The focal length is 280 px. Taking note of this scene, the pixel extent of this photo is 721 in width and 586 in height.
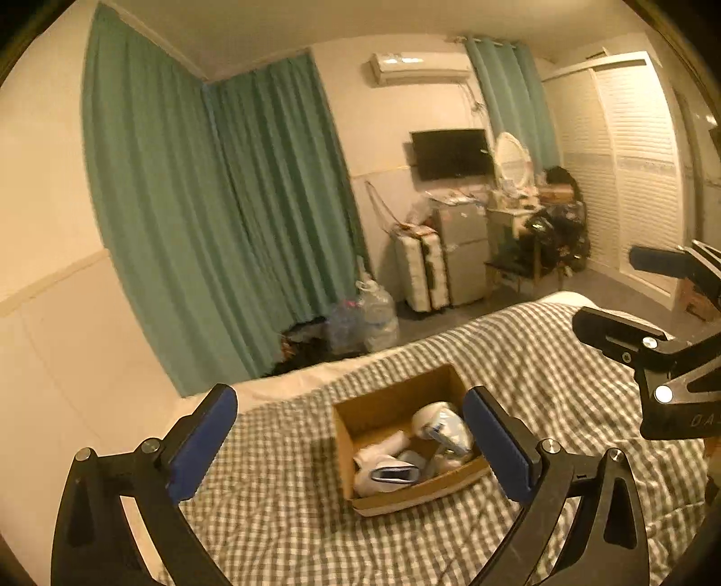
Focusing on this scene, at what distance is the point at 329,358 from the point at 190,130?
74.37 inches

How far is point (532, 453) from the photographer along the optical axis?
0.06 meters

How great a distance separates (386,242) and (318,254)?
1.964ft

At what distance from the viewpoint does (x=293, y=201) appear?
2191 mm

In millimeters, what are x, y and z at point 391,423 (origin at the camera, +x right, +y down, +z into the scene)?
(83, 226, 511)

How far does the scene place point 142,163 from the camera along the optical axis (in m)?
0.83

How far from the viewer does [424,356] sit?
2.069 feet

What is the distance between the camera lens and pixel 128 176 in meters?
0.75

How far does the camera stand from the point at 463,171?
206.8cm

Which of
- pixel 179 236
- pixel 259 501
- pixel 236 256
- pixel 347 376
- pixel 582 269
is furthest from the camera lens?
pixel 582 269

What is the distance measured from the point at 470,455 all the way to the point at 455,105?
2657 millimetres

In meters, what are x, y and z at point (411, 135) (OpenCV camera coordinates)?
(0.509, -1.424, 1.932)

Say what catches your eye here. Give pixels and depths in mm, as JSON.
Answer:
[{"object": "open cardboard box", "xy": [383, 405], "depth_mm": 484}, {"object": "white bottle", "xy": [392, 443], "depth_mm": 442}, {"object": "blue cuff", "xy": [383, 473], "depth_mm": 306}, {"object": "grey checked bedspread", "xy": [288, 518], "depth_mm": 353}]

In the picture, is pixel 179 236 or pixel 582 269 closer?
pixel 179 236

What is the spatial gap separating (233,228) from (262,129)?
93.0cm

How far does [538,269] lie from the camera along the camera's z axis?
1358 millimetres

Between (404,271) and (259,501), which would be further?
(404,271)

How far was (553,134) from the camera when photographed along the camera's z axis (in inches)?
73.05
